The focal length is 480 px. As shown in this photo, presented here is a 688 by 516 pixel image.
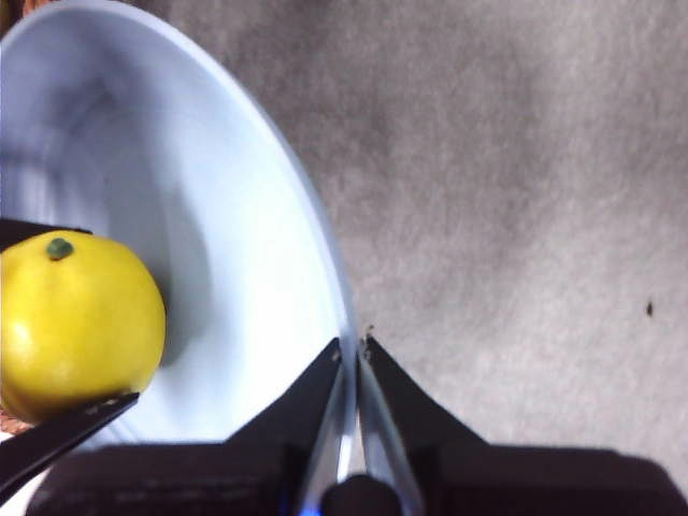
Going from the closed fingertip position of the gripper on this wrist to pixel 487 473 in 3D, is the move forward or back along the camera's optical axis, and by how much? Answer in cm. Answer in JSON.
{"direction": "back", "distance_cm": 6.9}

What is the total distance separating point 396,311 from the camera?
22.7cm

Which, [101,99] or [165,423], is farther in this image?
[165,423]

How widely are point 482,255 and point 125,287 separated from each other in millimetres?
141

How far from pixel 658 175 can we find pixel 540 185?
4.0 cm

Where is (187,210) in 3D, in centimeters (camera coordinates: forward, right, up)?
(17.8, -6.1, 1.7)

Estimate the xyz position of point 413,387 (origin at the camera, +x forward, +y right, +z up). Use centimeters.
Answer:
(10.0, 1.3, -2.7)

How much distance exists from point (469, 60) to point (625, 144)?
0.068 m

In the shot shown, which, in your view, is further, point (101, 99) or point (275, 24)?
point (275, 24)

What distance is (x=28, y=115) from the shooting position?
181 millimetres

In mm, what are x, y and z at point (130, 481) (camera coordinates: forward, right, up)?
(53, -24, -24)

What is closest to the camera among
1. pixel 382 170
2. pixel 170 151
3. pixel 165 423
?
pixel 170 151

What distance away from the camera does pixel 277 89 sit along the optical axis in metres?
0.240

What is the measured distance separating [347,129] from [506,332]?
11.6 centimetres

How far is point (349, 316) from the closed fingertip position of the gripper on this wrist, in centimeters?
1.4

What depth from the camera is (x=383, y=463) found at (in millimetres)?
94

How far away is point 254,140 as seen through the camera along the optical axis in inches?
5.88

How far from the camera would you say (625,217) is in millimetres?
181

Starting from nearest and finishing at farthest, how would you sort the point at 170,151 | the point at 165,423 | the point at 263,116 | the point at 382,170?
the point at 263,116
the point at 170,151
the point at 165,423
the point at 382,170

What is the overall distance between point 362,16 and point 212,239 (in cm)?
12.2

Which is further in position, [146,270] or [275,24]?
[275,24]

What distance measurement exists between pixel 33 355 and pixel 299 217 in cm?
9.6

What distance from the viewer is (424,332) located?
0.222m

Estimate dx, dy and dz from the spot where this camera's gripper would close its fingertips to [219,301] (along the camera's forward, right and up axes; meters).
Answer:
(0.056, -0.050, 0.013)

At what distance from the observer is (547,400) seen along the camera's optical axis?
202 mm

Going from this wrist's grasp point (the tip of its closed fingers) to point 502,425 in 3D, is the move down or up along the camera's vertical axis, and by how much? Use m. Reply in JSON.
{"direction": "down", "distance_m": 0.043}

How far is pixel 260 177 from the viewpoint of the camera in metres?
0.153
